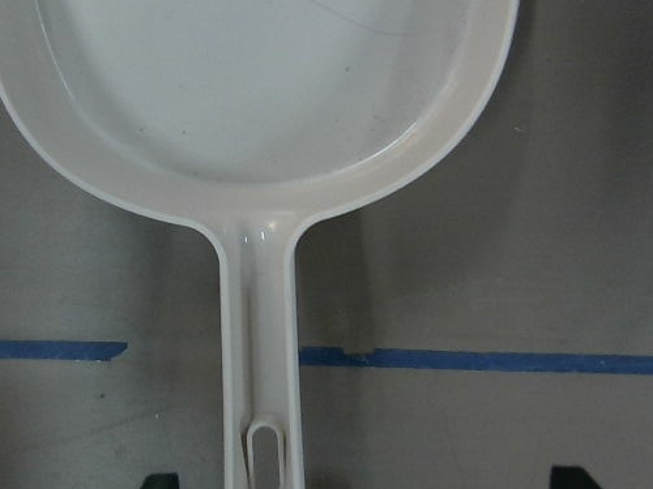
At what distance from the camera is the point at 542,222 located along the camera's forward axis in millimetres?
340

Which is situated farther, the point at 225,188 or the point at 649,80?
the point at 649,80

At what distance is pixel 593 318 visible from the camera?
34.6 centimetres

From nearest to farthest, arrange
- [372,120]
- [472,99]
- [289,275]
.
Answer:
[289,275]
[472,99]
[372,120]

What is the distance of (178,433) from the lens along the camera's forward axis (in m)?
0.35

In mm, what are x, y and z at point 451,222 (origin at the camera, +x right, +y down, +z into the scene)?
(69, -12, 340)

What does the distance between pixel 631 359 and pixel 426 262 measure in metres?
0.13

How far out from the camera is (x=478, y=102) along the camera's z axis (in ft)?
0.96

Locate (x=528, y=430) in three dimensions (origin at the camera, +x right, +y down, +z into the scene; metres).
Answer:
(0.118, 0.109, 0.354)

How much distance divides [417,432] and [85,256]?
0.710ft

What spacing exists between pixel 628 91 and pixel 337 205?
0.577 feet

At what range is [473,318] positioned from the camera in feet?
1.13

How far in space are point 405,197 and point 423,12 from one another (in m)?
0.10

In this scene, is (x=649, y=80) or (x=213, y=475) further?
(x=213, y=475)

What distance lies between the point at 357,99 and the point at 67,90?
0.508 ft

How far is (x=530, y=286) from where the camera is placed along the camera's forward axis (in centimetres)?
34.4

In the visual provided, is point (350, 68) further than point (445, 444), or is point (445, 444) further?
point (445, 444)

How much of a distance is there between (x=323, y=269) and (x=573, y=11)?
192 millimetres

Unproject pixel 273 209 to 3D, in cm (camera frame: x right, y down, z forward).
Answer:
(-2.5, -1.7, 28.5)

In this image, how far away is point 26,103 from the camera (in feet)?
0.95

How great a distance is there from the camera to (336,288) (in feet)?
1.13

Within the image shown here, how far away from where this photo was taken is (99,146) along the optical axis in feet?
1.07

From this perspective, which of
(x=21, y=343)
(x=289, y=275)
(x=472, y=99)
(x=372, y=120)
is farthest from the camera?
(x=21, y=343)
